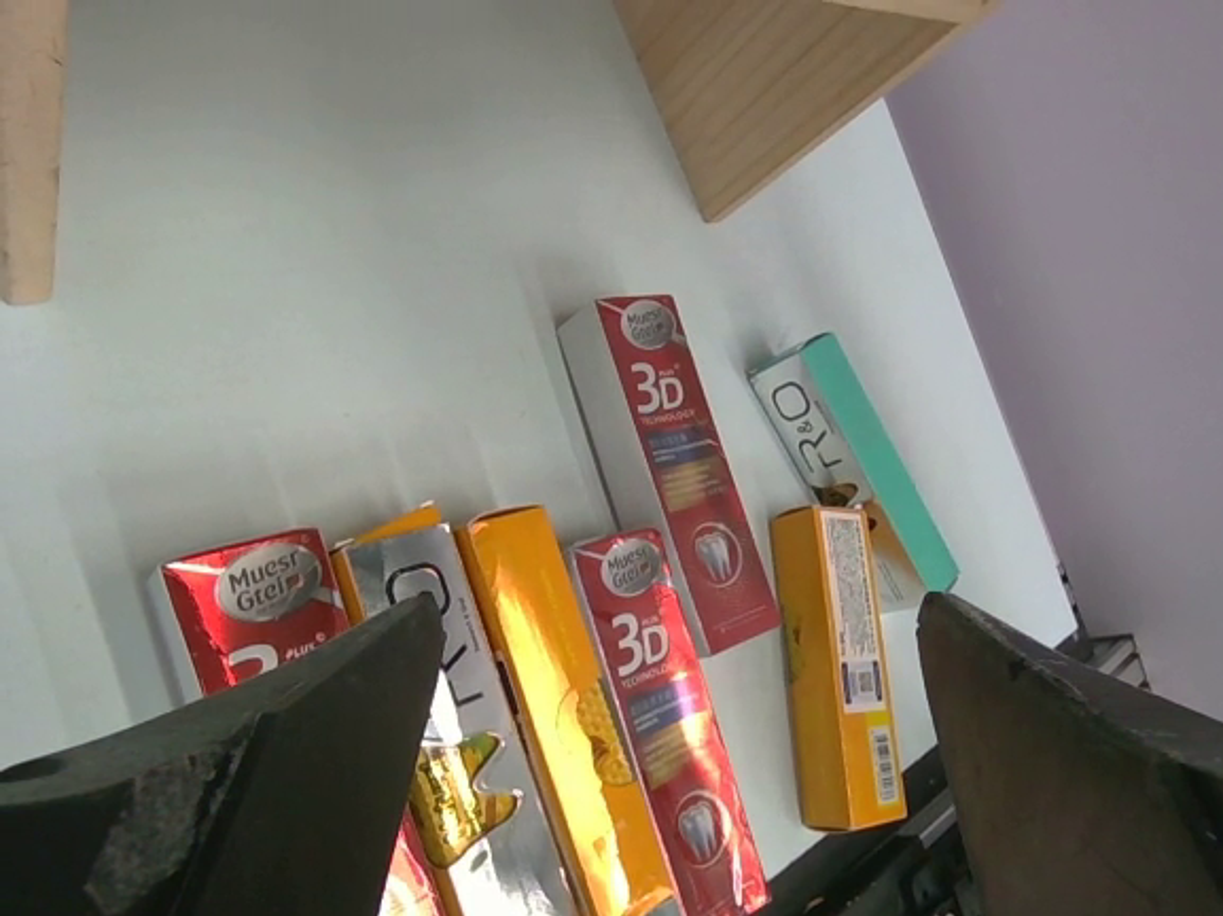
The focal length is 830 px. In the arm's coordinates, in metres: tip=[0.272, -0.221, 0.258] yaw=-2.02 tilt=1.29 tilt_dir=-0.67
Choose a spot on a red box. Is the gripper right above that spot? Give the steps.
Red box: at (662, 698)
Where the gripper would land: (313, 718)
Error right in the picture ≈ 0.150 m
Error up in the picture ≈ 0.016 m
Picture right, in the arm's axes = (cos(yaw), sin(yaw)) = (cos(-2.02), sin(-2.02)) = (-0.434, -0.901)
Picture up, in the arm's axes = (-sin(yaw), cos(yaw)) = (0.901, -0.434)
Move = error right · picture right + error up · picture up = 0.150 · (-0.434, -0.901) + 0.016 · (0.901, -0.434) = (-0.051, -0.142) m
New position = tip + move = (0.272, -0.221) + (-0.051, -0.142) = (0.221, -0.363) m
Length of the move = √((-0.051)² + (-0.142)²) = 0.151 m
Lined up (within 0.02 m)? 0.151 ≥ 0.02, so no
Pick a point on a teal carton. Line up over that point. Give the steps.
Teal carton: at (812, 397)
Where the gripper would land: (313, 718)
Error right in the picture ≈ 0.259 m
Error up in the picture ≈ 0.207 m
Picture right, in the arm's axes = (cos(yaw), sin(yaw)) = (cos(-2.02), sin(-2.02)) = (-0.434, -0.901)
Picture up, in the arm's axes = (-sin(yaw), cos(yaw)) = (0.901, -0.434)
Move = error right · picture right + error up · picture up = 0.259 · (-0.434, -0.901) + 0.207 · (0.901, -0.434) = (0.074, -0.323) m
New position = tip + move = (0.272, -0.221) + (0.074, -0.323) = (0.346, -0.544) m
Length of the move = √(0.074² + (-0.323)²) = 0.331 m
Already lined up (within 0.02 m)? 0.331 ≥ 0.02, so no
